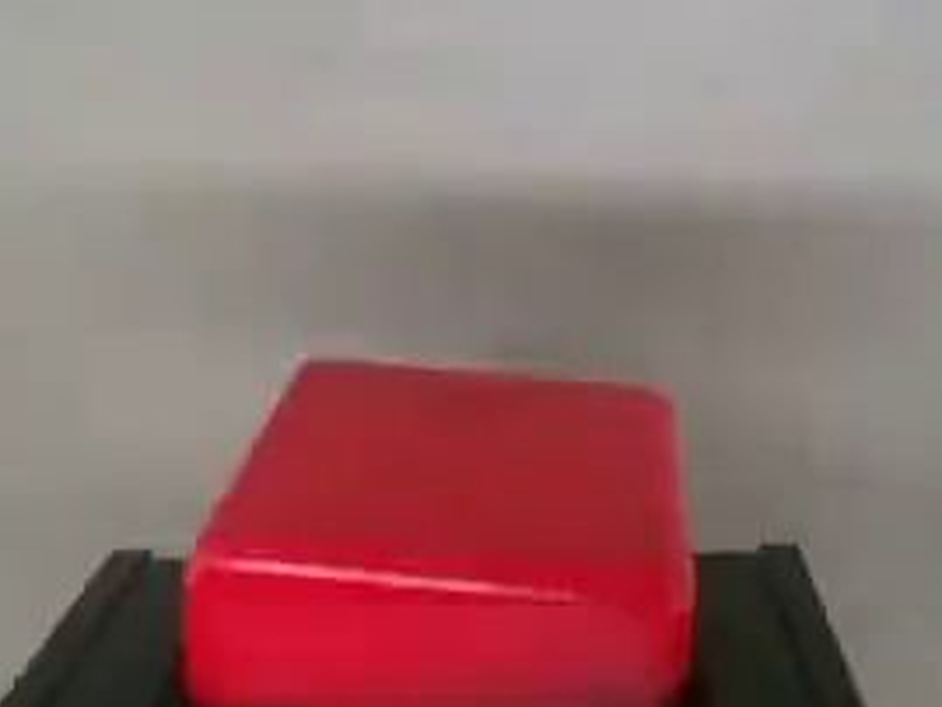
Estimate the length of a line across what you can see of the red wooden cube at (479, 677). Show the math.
Real size: about 4.4 cm
Endpoints: (183, 649), (678, 696)
Apparent size = sqrt((678 - 183)^2 + (696 - 649)^2) = 497 px
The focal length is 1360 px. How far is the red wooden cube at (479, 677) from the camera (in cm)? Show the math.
Distance = focal length * real size / apparent size = 1360 * 4.4 / 497 = 12.0 cm
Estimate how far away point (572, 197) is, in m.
0.275
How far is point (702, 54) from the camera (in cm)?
27.0
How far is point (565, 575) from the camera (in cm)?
11.7
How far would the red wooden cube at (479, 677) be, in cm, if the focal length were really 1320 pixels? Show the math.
Distance = focal length * real size / apparent size = 1320 * 4.4 / 497 = 11.7 cm
